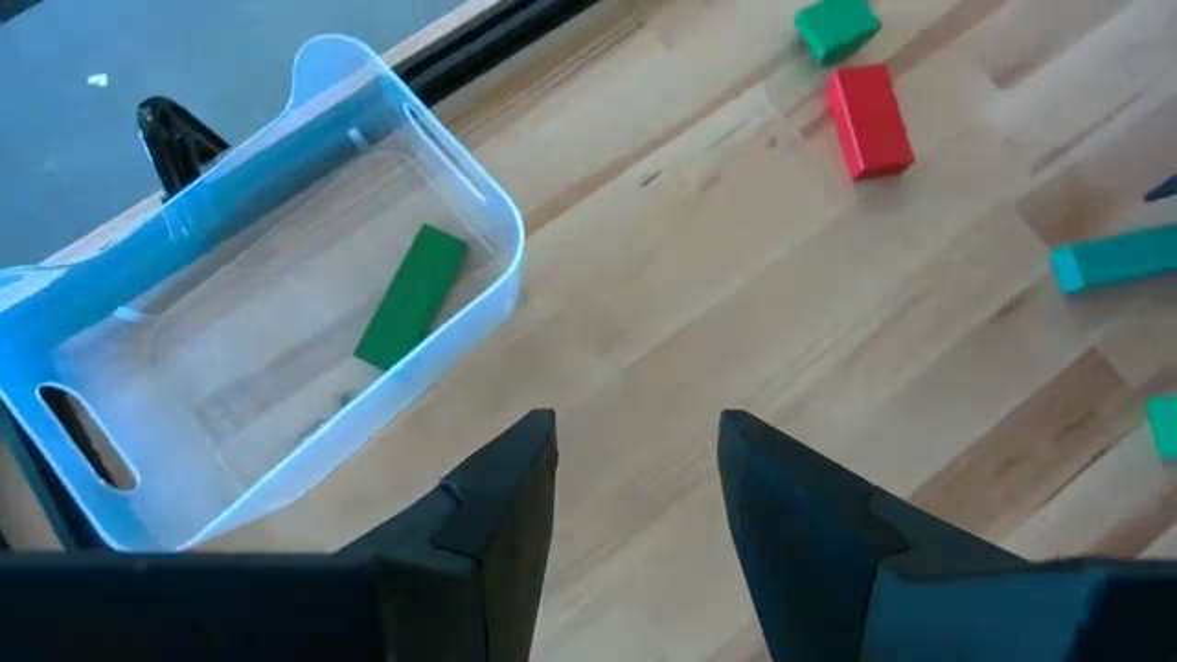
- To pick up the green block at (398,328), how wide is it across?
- ~2.7 cm.
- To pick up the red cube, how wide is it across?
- ~3.4 cm.
